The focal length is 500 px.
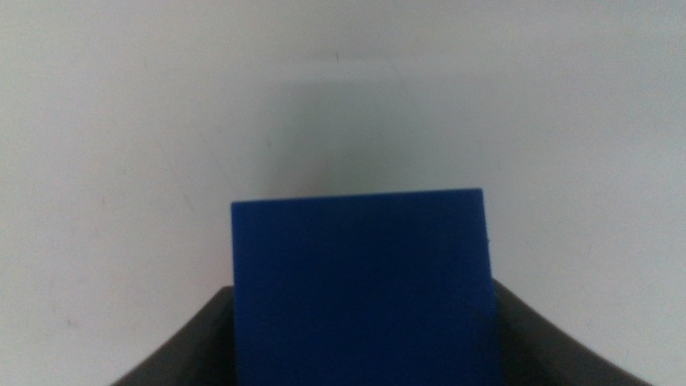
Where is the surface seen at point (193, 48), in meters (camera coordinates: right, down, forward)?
(-0.086, -0.083, 0.288)

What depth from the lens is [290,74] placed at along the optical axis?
0.294 metres

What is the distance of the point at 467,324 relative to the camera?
99 millimetres

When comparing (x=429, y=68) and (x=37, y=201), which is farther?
(x=429, y=68)

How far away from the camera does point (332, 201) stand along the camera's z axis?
10.0 centimetres

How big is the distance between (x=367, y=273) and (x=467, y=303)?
0.069ft

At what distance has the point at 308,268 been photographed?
0.097 meters

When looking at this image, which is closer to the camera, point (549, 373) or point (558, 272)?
point (549, 373)

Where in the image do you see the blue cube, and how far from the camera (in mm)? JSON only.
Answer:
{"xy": [362, 285], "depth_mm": 98}

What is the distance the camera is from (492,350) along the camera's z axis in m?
0.099

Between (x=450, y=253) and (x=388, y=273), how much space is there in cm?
1.4

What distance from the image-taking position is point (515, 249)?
29.9 centimetres

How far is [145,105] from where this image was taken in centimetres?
28.1

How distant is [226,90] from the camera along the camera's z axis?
28.8cm

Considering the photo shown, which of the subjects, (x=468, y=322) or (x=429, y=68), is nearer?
(x=468, y=322)

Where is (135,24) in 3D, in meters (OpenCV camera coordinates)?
(-0.118, -0.096, 0.286)

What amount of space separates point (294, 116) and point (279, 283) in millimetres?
205

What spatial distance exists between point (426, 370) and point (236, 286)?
0.041m
